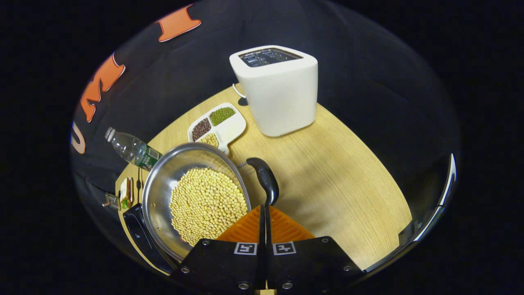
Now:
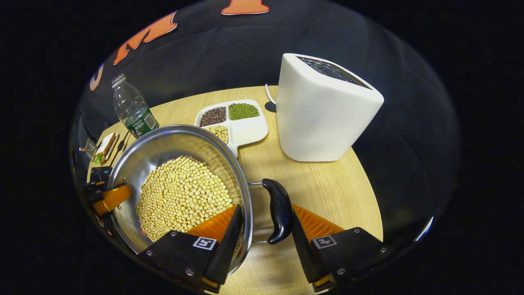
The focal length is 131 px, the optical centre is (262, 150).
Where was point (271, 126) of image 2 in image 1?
[248, 117]
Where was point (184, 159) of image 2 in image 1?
[192, 170]
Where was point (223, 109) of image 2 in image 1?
[206, 120]
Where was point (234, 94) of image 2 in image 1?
[210, 104]
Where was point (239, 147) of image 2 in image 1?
[228, 145]
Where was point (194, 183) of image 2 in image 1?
[206, 185]
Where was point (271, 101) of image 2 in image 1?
[242, 97]
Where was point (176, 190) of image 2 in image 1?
[196, 196]
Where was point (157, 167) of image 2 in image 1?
[175, 185]
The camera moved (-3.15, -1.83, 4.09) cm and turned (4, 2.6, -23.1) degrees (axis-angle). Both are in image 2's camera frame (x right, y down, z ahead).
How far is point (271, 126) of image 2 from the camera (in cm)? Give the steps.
Match in image 1: (248, 117)
Lens distortion: too large to triangulate
Depth by eye ~ 27.7 cm
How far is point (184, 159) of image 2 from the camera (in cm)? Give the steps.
Match in image 1: (192, 170)
Lens distortion: too large to triangulate
Depth by eye ~ 19.8 cm
